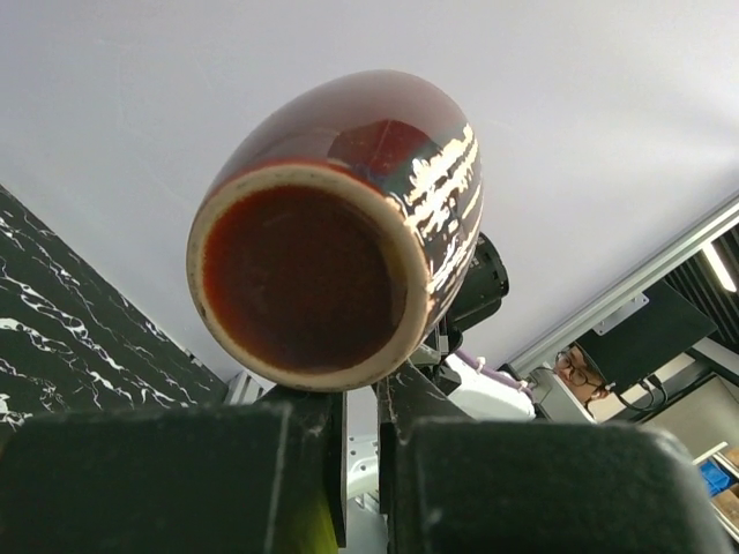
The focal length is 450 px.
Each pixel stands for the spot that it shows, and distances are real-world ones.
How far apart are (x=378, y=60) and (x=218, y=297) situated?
61.9 centimetres

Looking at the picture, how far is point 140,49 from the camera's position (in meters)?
0.592

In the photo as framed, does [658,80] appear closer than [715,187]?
Yes

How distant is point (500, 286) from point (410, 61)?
1.408ft

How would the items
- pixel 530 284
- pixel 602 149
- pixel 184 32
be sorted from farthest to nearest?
pixel 530 284
pixel 602 149
pixel 184 32

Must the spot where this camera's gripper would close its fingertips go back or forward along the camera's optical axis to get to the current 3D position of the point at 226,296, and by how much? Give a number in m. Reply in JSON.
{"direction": "back", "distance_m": 0.071}

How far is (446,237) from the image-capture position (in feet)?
0.244

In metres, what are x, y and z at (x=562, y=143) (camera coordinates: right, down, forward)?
(0.286, -0.205, 0.668)

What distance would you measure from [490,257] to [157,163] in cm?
52.7

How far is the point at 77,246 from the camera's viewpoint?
24.23 inches

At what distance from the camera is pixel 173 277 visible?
0.693 m

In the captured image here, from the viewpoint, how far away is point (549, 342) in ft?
2.504

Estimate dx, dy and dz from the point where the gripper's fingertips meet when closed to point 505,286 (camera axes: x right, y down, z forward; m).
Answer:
(0.099, -0.015, 0.176)

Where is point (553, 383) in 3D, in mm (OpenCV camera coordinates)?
(342, 192, 839)

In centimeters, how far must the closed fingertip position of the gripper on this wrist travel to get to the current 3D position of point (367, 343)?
7.3

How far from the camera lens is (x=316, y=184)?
0.218 ft

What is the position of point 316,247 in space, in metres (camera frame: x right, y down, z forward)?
(-0.009, -0.005, 0.073)

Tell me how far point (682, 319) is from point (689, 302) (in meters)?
0.034

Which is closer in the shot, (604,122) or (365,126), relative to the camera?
(365,126)

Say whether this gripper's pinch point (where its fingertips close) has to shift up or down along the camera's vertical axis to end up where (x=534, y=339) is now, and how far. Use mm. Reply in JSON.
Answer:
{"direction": "down", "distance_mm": 83}

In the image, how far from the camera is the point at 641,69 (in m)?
0.637

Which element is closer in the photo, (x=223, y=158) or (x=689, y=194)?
(x=223, y=158)

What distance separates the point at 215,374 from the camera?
720 mm

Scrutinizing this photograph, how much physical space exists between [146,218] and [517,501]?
724mm

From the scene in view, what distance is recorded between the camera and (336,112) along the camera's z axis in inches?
3.11

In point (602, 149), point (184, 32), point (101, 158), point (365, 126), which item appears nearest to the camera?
point (365, 126)

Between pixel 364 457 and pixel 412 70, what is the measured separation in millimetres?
504
